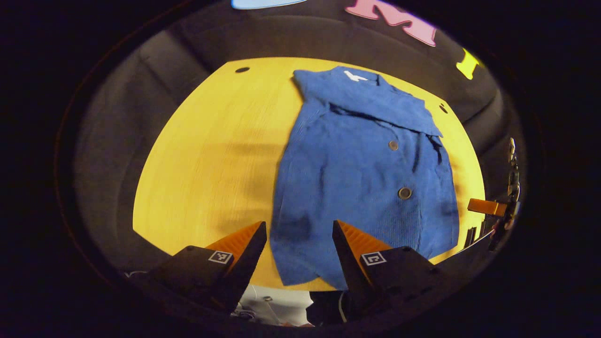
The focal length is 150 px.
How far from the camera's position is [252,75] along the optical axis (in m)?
0.386

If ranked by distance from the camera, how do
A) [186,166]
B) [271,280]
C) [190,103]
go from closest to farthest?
[271,280]
[186,166]
[190,103]

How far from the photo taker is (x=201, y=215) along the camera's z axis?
0.212 metres

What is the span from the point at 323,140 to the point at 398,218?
0.196m

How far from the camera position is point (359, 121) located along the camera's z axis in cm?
27.7

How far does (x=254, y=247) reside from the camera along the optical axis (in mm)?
105

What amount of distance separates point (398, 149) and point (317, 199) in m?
0.198

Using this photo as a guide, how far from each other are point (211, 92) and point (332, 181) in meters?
0.488

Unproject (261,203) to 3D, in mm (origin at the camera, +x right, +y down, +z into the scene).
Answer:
(-59, 52, 220)

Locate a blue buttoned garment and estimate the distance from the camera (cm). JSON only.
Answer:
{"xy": [362, 173], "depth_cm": 22.9}

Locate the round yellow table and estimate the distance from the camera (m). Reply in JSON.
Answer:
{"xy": [211, 155], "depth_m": 0.259}

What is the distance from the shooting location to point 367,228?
190 mm

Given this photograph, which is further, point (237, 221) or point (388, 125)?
point (388, 125)

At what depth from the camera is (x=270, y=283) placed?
166 millimetres

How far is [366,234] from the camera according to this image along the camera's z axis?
109mm

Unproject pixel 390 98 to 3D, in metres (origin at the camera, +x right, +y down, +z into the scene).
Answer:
(0.244, -0.227, 0.303)

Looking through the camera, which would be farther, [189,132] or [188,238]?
[189,132]

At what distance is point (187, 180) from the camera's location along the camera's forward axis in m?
0.237

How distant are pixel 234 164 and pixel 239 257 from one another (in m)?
0.204
